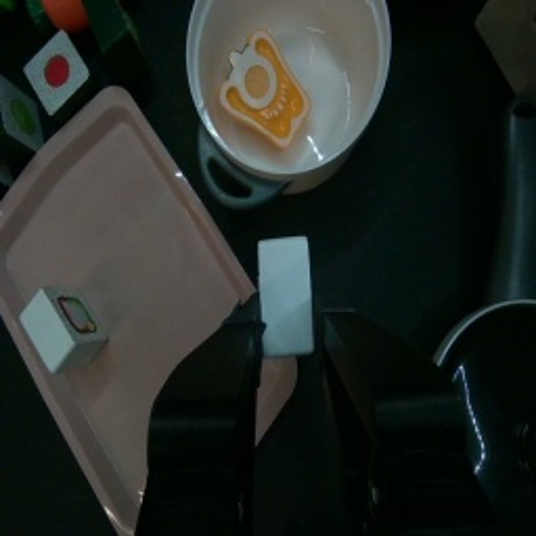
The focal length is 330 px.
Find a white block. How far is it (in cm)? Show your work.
Position in the image: (285, 300)
Endpoints: (261, 297), (311, 295)
Size in pixels = √((311 − 261)² + (297 − 295)²) = 50 px
True size ≈ 1.9 cm
Depth = focal length × true size ÷ size in pixels = 330 × 1.9 ÷ 50 = 12.5 cm
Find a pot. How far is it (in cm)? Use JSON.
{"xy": [499, 409], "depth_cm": 20.8}
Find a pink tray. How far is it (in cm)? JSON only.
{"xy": [105, 275], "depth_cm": 24.8}
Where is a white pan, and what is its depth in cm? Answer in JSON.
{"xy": [342, 109], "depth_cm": 22.9}
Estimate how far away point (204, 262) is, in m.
0.241
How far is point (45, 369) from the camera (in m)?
0.240
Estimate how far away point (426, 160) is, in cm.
23.7
